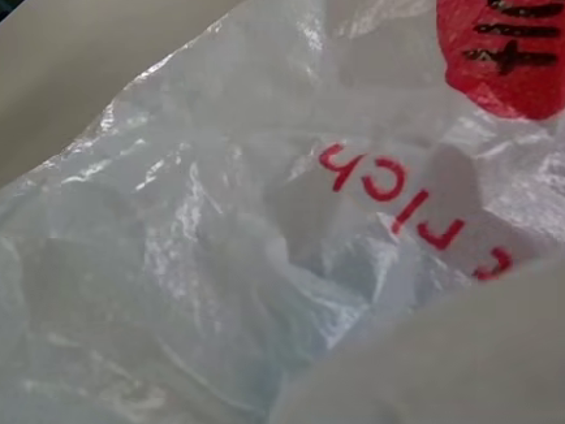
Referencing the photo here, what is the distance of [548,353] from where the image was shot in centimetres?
11.2

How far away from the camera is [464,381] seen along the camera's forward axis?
116mm

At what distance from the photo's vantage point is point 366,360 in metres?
0.129

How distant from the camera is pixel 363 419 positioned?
0.399 feet

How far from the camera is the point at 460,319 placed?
0.409ft

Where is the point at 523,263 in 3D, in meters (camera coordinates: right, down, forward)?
(0.060, 0.013, 0.124)

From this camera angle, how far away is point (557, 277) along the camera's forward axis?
0.120 meters

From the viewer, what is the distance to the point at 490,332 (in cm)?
12.0

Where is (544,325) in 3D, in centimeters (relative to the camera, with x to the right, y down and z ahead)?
(6.0, 2.6, 11.5)

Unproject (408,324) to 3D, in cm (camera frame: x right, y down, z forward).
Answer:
(3.2, 2.9, 13.0)

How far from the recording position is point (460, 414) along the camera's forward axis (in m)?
0.112

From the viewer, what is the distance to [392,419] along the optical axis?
0.119 metres
